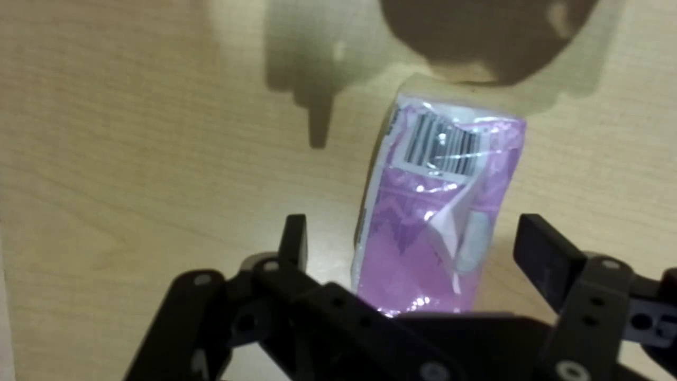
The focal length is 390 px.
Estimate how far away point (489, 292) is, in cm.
22.5
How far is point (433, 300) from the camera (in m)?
0.196
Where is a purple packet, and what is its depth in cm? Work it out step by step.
Pixel: (450, 151)
Edges: (367, 190), (493, 229)
Size in the image = sqrt((493 - 367)**2 + (229 - 190)**2) = 132 px
Actual size ~ 5.9 cm
Depth = focal length * actual size / size in the image = 390 * 5.9 / 132 = 17.4 cm
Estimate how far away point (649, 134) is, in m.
0.194
